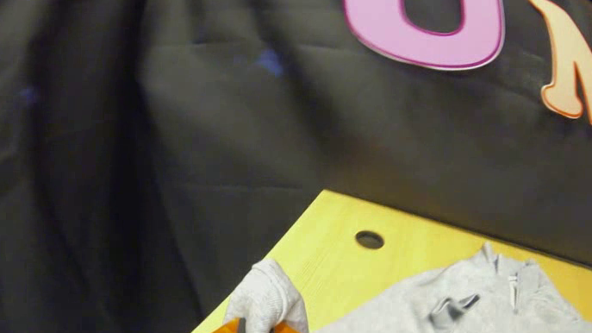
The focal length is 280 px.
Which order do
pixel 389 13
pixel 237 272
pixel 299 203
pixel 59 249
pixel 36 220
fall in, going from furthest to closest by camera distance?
pixel 237 272, pixel 299 203, pixel 389 13, pixel 59 249, pixel 36 220

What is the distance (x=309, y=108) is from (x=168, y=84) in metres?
0.306

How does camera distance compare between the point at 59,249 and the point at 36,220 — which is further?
the point at 59,249

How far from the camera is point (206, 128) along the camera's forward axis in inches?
22.43

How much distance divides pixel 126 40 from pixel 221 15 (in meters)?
0.198

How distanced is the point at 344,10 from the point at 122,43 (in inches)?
16.33

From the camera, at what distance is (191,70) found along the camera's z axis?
20.50 inches

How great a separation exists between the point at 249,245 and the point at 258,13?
0.626 meters

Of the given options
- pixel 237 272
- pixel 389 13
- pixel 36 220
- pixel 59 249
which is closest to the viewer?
pixel 36 220

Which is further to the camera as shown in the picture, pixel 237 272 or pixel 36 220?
pixel 237 272

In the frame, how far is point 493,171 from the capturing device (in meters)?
0.433

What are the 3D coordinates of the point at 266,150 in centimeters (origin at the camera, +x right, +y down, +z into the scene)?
(-6.1, -3.9, 57.6)

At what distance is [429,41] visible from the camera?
389mm

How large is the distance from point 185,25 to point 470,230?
2.543ft

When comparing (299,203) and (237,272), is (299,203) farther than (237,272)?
No

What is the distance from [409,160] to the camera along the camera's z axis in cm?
49.8

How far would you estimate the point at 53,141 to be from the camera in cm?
30.2

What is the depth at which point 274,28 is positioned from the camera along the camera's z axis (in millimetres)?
469

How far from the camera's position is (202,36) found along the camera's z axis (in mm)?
495

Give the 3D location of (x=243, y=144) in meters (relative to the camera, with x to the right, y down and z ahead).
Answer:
(-0.110, -0.054, 0.576)

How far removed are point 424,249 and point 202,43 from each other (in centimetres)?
61.7

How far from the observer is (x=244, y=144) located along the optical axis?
22.70 inches

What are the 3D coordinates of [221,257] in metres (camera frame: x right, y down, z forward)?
(-0.214, 0.296, 0.733)
